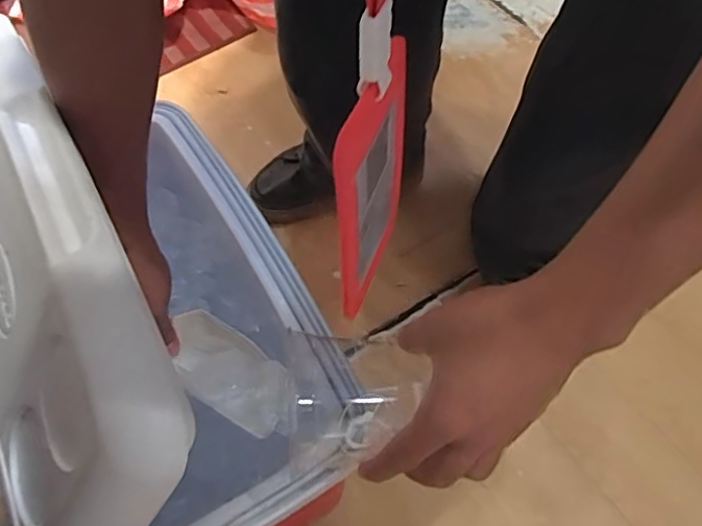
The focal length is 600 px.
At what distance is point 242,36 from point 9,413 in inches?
33.36

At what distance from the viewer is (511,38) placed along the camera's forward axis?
1043mm

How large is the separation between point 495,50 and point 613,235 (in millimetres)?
836

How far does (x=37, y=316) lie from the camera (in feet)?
1.08

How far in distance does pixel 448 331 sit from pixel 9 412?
0.28 metres

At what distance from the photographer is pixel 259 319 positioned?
578 mm

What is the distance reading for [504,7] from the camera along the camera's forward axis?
108.9 cm

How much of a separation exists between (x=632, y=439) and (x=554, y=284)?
1.598ft

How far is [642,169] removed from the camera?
0.28m

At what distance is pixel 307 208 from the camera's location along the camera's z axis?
33.34 inches

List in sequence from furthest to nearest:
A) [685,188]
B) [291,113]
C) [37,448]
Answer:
[291,113]
[37,448]
[685,188]

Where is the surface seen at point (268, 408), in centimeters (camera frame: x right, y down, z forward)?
(-6.4, 11.0, 46.3)

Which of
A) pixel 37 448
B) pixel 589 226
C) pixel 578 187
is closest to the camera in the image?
pixel 589 226

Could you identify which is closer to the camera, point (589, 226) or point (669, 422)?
point (589, 226)

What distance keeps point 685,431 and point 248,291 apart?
20.01 inches

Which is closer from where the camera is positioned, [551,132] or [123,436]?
[123,436]

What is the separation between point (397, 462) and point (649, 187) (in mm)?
205

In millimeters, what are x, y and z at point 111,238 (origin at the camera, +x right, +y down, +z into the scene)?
(-131, -14, 314)

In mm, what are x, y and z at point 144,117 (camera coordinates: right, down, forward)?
(-143, -101, 396)

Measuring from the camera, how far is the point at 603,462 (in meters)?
0.70

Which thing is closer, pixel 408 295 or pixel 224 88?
pixel 408 295

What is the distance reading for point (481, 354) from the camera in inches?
12.90

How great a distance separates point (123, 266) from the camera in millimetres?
309
